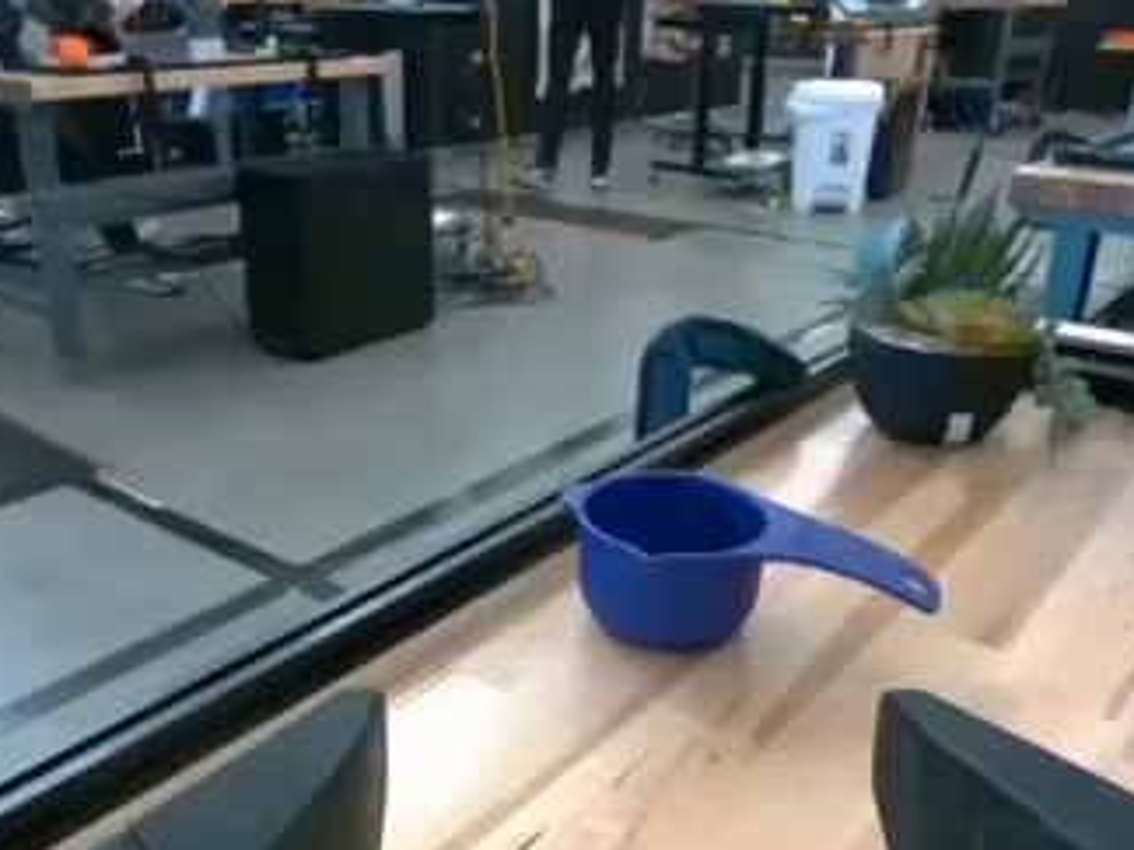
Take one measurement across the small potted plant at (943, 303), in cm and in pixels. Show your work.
Real size ≈ 12.6 cm
Edge pixels: (916, 222), (986, 431)
Size in the image = sqrt((986 - 916)^2 + (431 - 222)^2) = 220 px
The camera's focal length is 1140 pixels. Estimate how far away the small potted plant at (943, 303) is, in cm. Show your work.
Distance = focal length * real size / size in the image = 1140 * 12.6 / 220 = 65.3 cm
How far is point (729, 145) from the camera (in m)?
6.849
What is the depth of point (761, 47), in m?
6.103
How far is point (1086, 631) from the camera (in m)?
0.451
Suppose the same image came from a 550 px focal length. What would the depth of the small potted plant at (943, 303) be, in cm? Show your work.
Distance = focal length * real size / size in the image = 550 * 12.6 / 220 = 31.5 cm
